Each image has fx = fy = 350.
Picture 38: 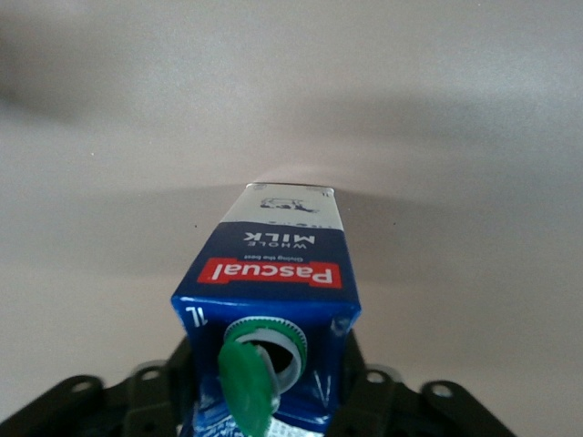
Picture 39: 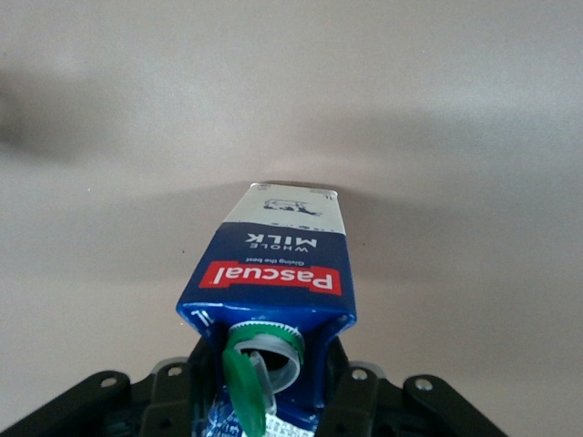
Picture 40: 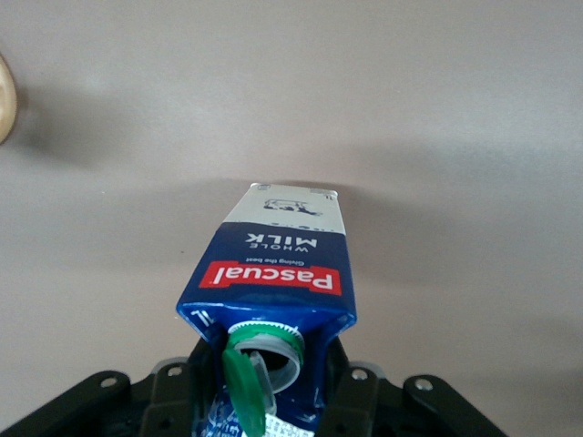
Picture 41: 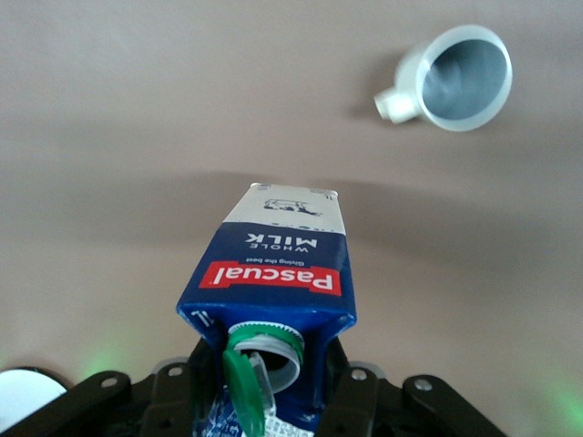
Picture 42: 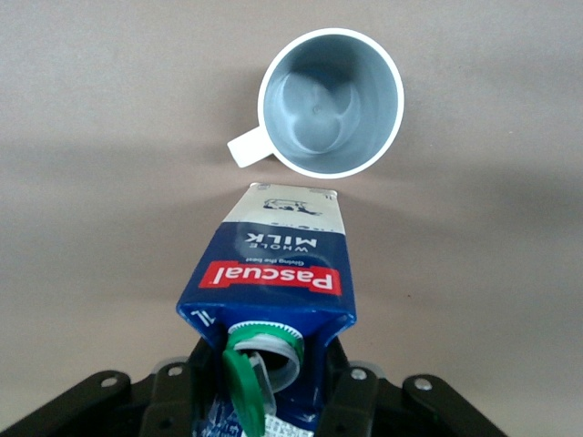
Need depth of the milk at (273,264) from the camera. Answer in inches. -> 5.9 inches
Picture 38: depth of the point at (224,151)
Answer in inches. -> 11.5 inches
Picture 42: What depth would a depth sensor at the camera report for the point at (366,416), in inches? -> 3.5 inches
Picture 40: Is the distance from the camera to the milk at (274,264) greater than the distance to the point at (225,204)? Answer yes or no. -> no
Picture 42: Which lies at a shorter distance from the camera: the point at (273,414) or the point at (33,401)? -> the point at (273,414)
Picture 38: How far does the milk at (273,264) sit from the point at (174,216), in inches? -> 7.7 inches
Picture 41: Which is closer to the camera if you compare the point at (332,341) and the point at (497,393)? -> the point at (332,341)
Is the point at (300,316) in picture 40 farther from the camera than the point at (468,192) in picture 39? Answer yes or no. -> no
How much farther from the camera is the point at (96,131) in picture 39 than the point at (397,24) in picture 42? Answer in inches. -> 1.7 inches
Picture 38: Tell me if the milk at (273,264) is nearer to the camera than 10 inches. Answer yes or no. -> yes
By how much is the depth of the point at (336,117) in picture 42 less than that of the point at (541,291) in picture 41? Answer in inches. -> 8.1 inches
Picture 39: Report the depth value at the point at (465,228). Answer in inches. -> 13.1 inches
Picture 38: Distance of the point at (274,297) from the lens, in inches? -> 4.7 inches
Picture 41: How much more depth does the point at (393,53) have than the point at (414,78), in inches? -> 2.3 inches
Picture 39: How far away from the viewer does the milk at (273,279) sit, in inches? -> 5.6 inches
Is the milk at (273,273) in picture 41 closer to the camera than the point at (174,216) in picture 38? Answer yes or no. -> yes
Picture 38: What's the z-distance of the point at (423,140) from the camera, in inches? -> 11.3 inches
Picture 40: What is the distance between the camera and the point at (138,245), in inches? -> 15.2 inches
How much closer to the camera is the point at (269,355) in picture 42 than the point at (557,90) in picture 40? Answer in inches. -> 8.4 inches
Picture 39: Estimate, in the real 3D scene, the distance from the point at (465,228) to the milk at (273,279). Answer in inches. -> 10.1 inches
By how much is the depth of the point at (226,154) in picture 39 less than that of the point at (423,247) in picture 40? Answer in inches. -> 2.6 inches
